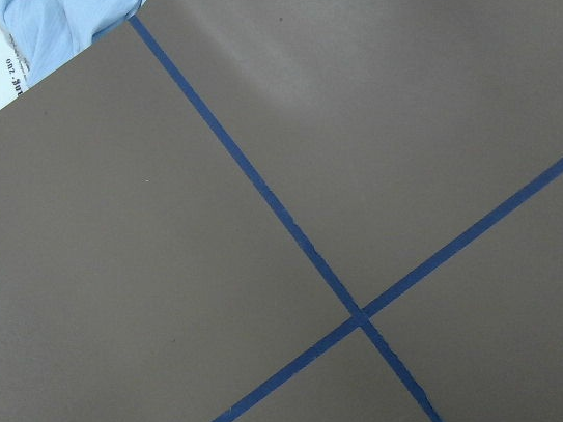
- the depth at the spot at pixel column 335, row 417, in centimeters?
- 38.3 cm
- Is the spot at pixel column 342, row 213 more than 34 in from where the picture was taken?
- no
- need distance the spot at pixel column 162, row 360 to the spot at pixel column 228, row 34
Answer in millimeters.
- 327 mm
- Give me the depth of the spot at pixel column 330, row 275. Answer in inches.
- 16.4 in
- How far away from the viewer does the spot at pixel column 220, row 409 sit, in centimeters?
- 39.9 cm
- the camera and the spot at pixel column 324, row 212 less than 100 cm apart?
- yes
